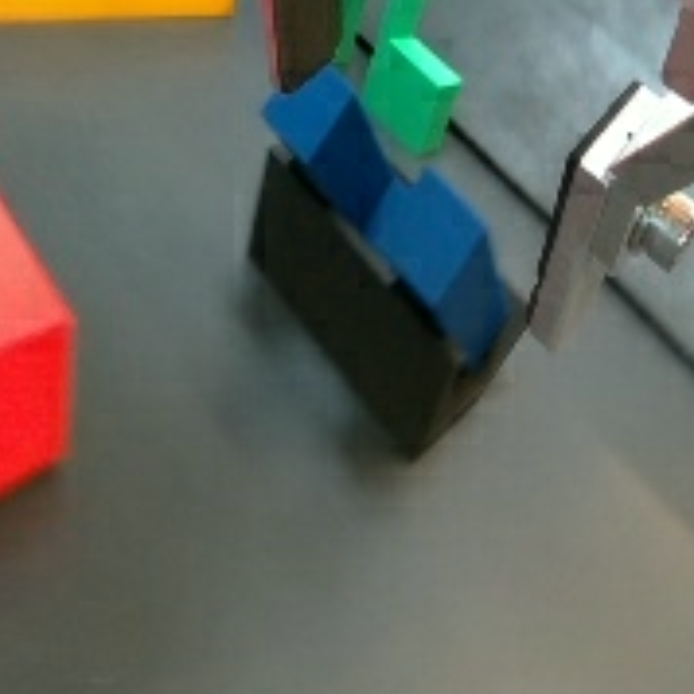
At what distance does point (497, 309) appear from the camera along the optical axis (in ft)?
0.918

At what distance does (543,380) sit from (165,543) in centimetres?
21.6

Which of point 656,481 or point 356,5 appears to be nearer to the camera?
point 656,481

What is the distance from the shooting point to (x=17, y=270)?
18.8 centimetres

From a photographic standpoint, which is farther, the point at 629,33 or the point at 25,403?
the point at 629,33

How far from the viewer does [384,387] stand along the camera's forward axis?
0.892ft

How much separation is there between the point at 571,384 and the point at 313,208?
172 millimetres

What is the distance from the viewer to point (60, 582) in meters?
0.197

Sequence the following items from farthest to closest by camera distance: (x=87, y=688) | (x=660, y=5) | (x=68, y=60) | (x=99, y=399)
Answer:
(x=660, y=5)
(x=68, y=60)
(x=99, y=399)
(x=87, y=688)

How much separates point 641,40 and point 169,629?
45.0cm

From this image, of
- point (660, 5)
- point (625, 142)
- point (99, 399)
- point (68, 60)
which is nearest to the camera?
point (625, 142)

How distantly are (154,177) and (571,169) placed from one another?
269 millimetres

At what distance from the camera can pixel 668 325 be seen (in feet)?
1.332

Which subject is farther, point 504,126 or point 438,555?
point 504,126

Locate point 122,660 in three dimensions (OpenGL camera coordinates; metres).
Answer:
(-0.067, -0.070, -0.190)

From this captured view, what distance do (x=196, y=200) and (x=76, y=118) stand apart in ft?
0.247

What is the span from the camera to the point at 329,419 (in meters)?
0.271

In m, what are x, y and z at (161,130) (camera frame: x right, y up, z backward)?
(-0.106, 0.094, -0.351)

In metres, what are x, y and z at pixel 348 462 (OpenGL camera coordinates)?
(0.001, -0.036, -0.262)

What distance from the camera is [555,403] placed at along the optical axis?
12.99 inches

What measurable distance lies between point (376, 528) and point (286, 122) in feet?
0.421

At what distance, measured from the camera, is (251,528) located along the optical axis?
0.229 metres

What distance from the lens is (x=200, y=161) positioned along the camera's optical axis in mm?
347
